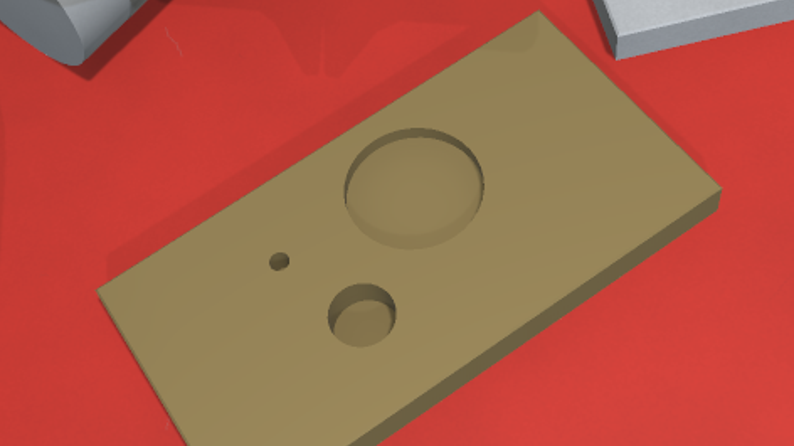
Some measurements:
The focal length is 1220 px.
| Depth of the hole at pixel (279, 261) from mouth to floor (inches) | 0.3 |
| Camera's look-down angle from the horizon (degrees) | 61 |
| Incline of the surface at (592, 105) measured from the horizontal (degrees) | 0 |
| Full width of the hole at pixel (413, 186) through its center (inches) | 1.1 |
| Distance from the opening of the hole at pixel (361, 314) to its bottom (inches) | 0.3 |
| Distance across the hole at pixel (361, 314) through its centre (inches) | 0.5 |
